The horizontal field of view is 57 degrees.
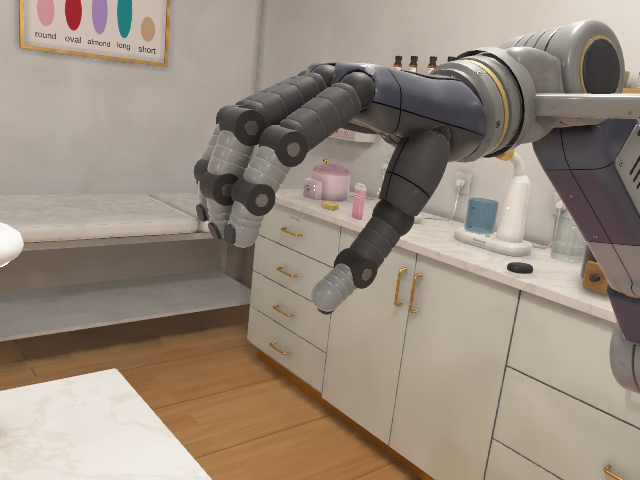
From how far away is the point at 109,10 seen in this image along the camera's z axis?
296.3 centimetres

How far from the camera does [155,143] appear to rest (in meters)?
3.293

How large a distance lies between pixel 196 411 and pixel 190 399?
10.1 cm

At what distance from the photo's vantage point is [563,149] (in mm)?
409

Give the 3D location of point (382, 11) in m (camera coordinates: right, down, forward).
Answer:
(0.290, -1.059, 2.719)

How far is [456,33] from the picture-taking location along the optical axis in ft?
7.877

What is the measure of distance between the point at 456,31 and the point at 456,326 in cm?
125.5

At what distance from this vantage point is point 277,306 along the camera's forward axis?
264.0 cm

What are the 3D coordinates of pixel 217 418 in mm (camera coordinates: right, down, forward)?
(-415, 722, 2373)

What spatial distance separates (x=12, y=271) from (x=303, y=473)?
188.7 cm

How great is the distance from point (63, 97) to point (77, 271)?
924 millimetres

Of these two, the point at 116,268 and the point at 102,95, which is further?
the point at 116,268

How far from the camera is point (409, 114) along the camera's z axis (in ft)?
0.915

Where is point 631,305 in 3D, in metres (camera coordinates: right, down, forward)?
(0.260, 0.055, 0.490)

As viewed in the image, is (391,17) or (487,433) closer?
(487,433)

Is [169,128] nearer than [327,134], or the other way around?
[327,134]

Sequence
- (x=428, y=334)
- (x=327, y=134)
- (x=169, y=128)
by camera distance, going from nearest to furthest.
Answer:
(x=327, y=134) < (x=428, y=334) < (x=169, y=128)

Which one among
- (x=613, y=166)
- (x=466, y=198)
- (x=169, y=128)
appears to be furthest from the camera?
(x=169, y=128)

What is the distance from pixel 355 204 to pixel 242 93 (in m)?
1.610

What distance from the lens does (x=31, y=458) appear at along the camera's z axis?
0.790m

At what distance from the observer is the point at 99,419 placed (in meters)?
0.897

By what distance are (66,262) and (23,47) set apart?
109.9cm

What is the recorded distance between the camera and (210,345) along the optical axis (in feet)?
9.975
